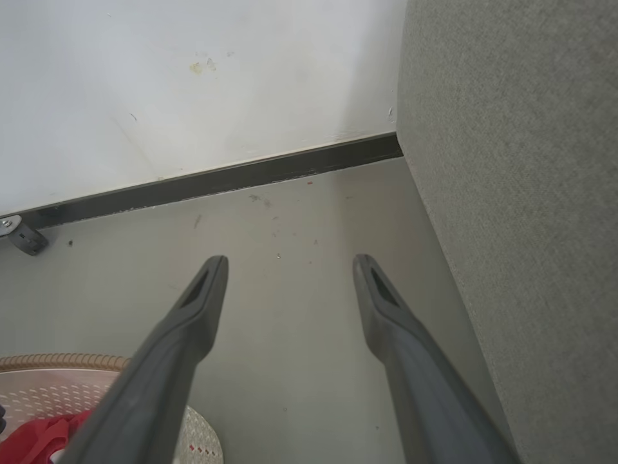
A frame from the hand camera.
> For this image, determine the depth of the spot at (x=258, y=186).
56.1 cm
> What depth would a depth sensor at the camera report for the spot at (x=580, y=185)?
12.4 cm
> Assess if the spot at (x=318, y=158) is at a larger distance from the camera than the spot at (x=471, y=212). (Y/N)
Y
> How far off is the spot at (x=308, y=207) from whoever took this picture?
50.8 cm
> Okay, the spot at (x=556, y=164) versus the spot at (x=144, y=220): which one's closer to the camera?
The spot at (x=556, y=164)
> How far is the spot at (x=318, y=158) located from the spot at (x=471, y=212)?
33.9 cm
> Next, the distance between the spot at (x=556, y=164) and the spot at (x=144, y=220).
59.8 cm
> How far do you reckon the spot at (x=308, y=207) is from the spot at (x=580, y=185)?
39.9 cm
